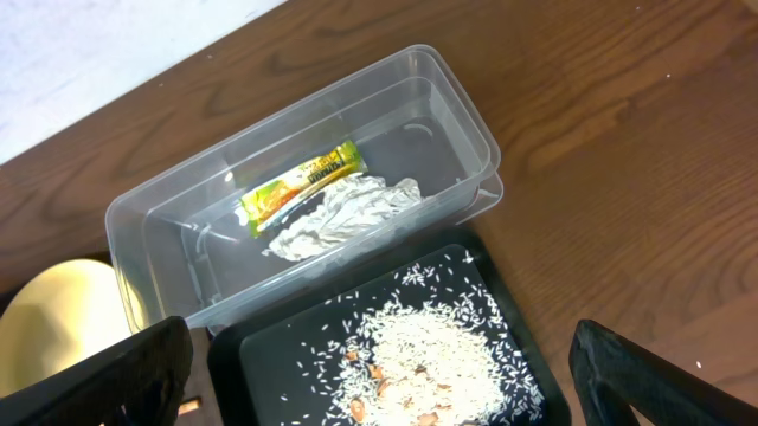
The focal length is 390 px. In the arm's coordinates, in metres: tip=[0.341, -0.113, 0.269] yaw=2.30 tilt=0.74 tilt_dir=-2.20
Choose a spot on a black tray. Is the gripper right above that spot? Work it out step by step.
Black tray: pixel (258, 349)
Going straight down, the gripper lands at: (431, 335)
Offset right in the picture ≈ -0.169 m
Offset up in the picture ≈ -0.017 m
Picture right, in the arm's axes = (cos(yaw), sin(yaw)) = (cos(2.30), sin(2.30)) = (-0.666, 0.746)
Picture up, in the arm's axes = (-sin(yaw), cos(yaw)) = (-0.746, -0.666)
Move = offset right · picture right + offset up · picture up = -0.169 · (-0.666, 0.746) + (-0.017) · (-0.746, -0.666) = (0.125, -0.115) m
Target = tip + move = (0.341, -0.113) + (0.125, -0.115) = (0.466, -0.228) m
Distance to move = √(0.125² + (-0.115)²) = 0.170 m
Lined up (within 0.02 m)? 0.170 ≥ 0.02, so no
